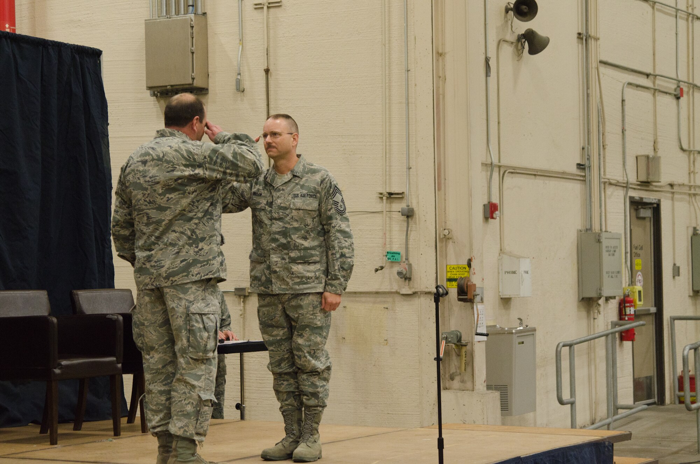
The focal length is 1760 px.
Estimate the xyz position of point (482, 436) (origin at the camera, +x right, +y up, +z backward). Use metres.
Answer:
(0.69, -1.06, -9.16)

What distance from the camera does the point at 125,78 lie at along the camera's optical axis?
13633mm

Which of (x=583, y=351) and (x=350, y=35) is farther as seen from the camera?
(x=583, y=351)

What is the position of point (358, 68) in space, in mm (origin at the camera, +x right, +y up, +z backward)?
(64, 1175, -12625)

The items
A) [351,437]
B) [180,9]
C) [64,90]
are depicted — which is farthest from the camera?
[180,9]

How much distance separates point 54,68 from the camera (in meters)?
11.1

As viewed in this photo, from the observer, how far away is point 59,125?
37.0ft

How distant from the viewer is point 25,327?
878 cm

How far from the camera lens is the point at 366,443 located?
343 inches

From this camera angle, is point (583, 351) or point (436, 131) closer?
point (436, 131)

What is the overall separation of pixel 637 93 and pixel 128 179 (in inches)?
438

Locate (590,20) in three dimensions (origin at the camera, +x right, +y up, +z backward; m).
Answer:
(2.15, 1.90, -15.72)

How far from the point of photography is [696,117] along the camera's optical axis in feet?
62.6

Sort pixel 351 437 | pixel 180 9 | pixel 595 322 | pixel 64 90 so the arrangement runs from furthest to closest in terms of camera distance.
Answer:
1. pixel 595 322
2. pixel 180 9
3. pixel 64 90
4. pixel 351 437

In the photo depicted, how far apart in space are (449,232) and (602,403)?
3.96m

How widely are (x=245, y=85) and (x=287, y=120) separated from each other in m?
5.76

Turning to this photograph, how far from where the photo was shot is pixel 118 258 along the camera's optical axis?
525 inches

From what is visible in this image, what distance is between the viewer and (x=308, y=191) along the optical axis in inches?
296

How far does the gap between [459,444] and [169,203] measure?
251cm

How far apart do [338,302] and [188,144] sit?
3.92 feet

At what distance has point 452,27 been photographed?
12.3 metres

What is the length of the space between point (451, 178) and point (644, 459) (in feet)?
11.2

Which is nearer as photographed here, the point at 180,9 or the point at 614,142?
the point at 180,9
